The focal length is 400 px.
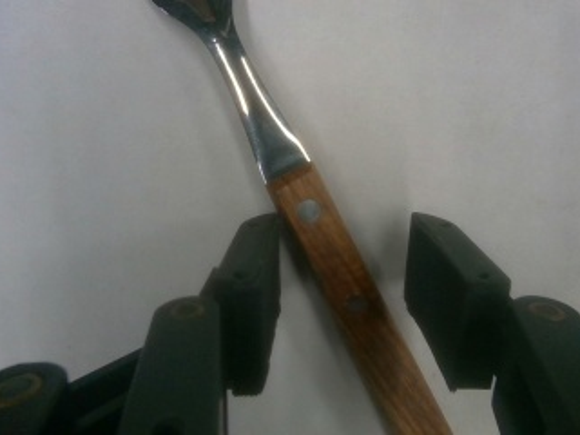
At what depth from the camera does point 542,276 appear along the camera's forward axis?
112 mm

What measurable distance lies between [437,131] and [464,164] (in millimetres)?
12

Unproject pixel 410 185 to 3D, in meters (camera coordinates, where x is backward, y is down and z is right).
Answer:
(-0.109, -0.009, 0.034)

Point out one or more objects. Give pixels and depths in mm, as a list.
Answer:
- handle (343, 280): 91 mm

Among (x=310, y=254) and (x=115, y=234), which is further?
(x=115, y=234)

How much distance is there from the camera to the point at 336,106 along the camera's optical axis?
0.348ft

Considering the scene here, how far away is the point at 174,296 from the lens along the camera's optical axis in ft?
0.365

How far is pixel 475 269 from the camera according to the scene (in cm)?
6.9

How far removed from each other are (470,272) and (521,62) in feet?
0.239

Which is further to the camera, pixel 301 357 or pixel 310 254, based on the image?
pixel 301 357

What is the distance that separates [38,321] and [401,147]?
0.111 m

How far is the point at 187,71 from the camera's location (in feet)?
0.342

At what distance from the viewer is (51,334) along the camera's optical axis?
11.2 cm

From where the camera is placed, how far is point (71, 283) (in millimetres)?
110

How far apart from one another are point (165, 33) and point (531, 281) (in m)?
0.124

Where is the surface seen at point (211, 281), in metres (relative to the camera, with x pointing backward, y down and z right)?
(-0.072, 0.012, -0.014)

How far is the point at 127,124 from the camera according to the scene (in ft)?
0.347
